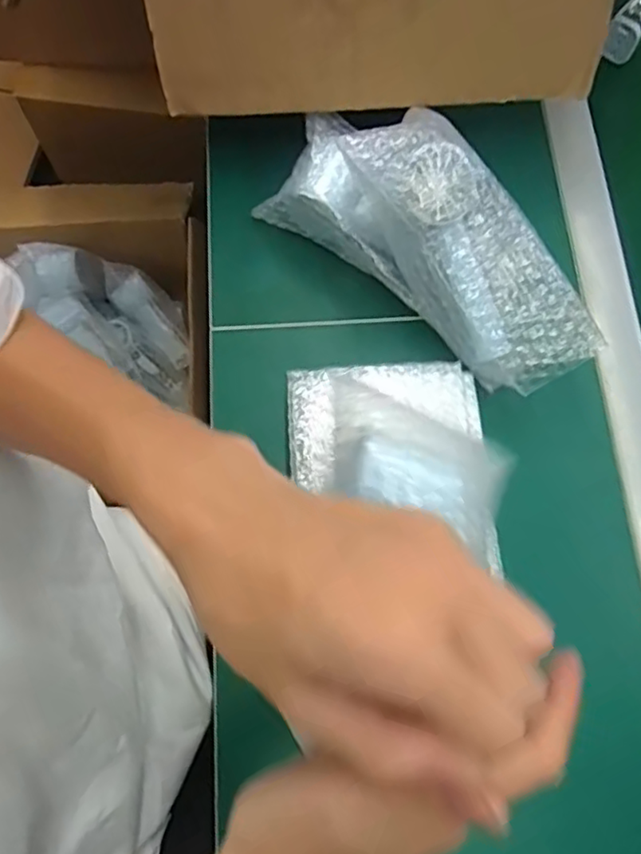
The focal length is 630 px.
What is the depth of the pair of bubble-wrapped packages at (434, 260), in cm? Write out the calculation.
Opposite edges: (306, 126), (602, 345)
True size ≈ 26.0 cm
Size in the image = √((602 − 306)² + (345 − 126)²) = 368 px
Distance from the camera = focal length × true size ÷ size in the image = 630 × 26.0 ÷ 368 = 44.5 cm
